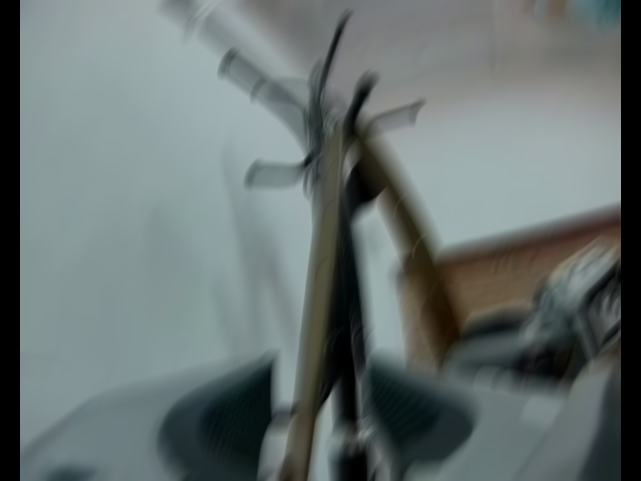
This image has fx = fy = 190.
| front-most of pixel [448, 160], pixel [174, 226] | pixel [174, 226] |
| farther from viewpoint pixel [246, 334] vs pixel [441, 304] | pixel [246, 334] |
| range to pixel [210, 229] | 388mm |
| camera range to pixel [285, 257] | 586mm |
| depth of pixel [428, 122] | 1516mm |
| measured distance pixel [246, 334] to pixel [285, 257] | 266mm |
